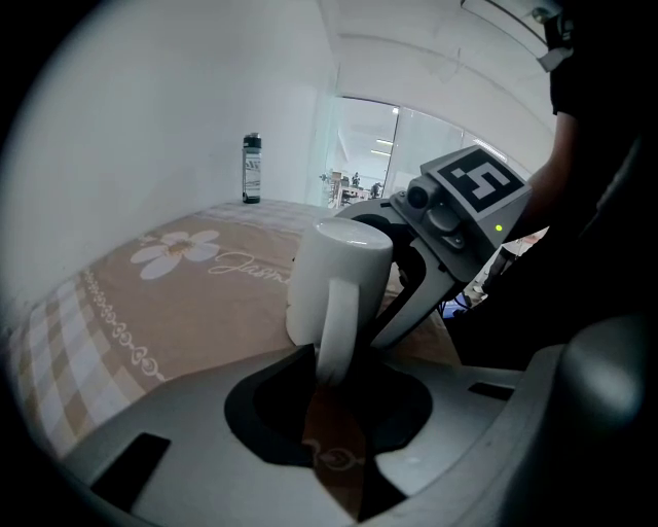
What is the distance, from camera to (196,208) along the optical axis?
0.393m

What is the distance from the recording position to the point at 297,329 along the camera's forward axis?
10.5cm

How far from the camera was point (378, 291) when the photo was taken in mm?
93

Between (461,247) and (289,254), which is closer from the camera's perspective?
(461,247)

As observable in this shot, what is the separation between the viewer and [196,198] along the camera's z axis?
0.381m

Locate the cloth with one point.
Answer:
(185,308)

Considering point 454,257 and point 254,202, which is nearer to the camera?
point 454,257

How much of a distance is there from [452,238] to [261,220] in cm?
39.8

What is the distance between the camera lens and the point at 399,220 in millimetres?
132

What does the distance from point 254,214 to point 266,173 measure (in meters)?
0.514

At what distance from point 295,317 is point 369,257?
6.5 centimetres

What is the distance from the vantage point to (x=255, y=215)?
0.412 meters

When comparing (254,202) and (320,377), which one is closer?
(320,377)

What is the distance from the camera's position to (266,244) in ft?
0.881

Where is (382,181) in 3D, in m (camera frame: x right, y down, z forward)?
(0.994, -1.504, 2.603)

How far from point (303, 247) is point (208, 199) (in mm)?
562

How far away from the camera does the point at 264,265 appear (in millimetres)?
214

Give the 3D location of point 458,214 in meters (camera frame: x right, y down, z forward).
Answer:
(0.100, -0.037, 0.097)
